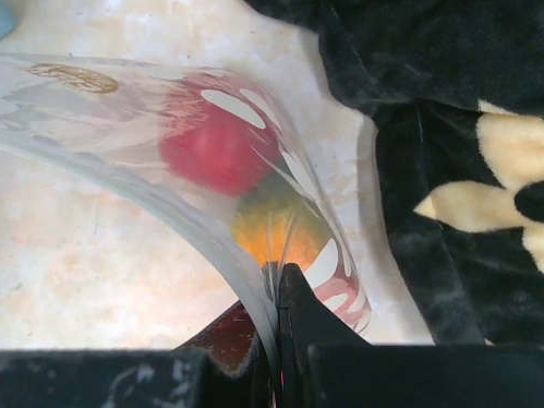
Q1. depth of the surface at (503,179)
A1. Somewhere near 0.262 m.

Q2. Checking: how far is the surface at (348,196) from my camera right now?
A2. I'd estimate 0.361 m.

Q3. Which of the surface at (353,231) and the surface at (484,28) is at the greater distance from the camera?
A3. The farther one is the surface at (353,231).

